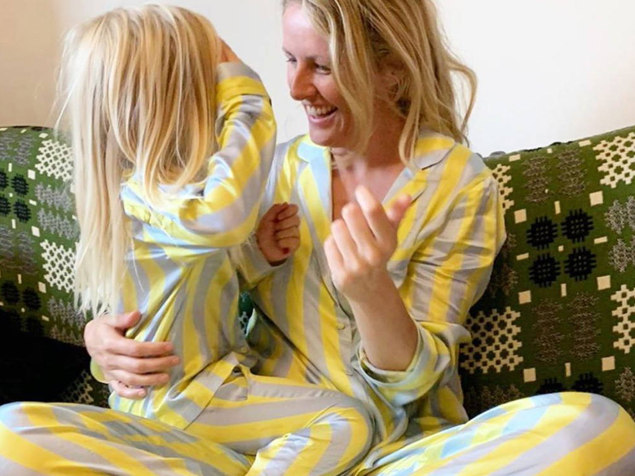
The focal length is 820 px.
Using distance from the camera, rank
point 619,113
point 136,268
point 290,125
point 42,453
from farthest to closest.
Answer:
point 290,125
point 619,113
point 136,268
point 42,453

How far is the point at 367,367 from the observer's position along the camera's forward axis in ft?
3.59

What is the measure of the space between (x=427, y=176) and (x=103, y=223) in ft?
1.54

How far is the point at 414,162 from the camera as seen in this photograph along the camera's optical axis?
1.21 meters

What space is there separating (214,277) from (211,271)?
0.01 metres

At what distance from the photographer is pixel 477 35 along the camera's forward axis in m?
1.56

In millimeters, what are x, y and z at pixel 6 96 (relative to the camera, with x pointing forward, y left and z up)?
(2002, 759, 345)

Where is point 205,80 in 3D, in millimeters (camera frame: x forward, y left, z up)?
(1161, 158, 222)

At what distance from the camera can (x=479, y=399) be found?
132 centimetres

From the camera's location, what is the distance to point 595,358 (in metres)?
1.25

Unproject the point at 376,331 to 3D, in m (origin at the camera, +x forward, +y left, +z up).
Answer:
(1.03, -0.07, -0.12)

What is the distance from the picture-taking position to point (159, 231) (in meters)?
1.11

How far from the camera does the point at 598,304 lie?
125cm

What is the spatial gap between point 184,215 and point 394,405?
0.40 m

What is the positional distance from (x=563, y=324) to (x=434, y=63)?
1.45 ft

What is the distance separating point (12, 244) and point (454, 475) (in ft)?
3.27

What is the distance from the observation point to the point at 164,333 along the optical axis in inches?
45.5

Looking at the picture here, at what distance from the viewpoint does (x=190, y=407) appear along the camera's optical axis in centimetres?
114

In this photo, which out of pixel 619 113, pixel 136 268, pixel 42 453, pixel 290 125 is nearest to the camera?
pixel 42 453

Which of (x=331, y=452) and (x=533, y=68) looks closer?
(x=331, y=452)

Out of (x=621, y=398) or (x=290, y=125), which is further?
(x=290, y=125)

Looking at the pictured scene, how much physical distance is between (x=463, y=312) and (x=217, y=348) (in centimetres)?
36

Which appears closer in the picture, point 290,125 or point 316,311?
point 316,311
